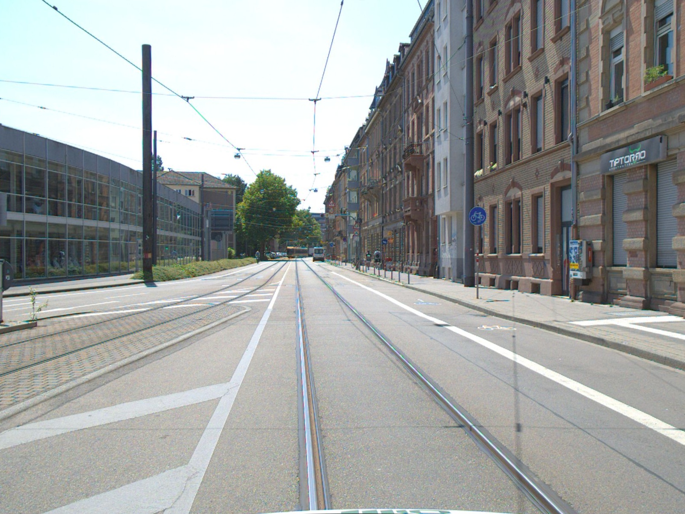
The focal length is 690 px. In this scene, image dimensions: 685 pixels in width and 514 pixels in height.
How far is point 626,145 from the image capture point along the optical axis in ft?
55.6

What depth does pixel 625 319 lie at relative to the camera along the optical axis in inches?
555

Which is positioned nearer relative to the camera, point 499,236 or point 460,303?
point 460,303

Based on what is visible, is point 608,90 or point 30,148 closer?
point 608,90

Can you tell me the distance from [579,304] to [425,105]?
28176mm

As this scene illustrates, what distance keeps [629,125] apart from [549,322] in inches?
225

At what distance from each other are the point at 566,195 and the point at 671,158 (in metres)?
6.16

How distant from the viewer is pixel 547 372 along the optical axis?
8864mm

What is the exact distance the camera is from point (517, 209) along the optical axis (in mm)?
26153

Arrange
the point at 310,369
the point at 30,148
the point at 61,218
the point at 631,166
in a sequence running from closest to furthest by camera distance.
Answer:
the point at 310,369 → the point at 631,166 → the point at 30,148 → the point at 61,218

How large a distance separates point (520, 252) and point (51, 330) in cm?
1701

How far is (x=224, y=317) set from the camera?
16.4 meters

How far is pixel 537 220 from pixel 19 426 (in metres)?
20.6

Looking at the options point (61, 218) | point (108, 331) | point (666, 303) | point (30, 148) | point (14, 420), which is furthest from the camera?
point (61, 218)

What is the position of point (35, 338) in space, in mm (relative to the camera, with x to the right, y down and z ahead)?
(-5536, 1396, 12627)

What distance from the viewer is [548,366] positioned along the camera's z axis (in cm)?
942

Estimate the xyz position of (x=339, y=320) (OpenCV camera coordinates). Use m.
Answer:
(-0.06, 1.37, 15.63)

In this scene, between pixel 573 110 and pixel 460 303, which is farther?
pixel 460 303

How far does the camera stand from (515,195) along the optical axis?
84.8 ft

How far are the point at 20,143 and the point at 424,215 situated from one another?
2360cm

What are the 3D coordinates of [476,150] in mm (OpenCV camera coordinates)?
(6168, -4678, 31568)

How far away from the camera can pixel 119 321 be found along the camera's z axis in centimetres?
1524

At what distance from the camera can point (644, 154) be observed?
625 inches
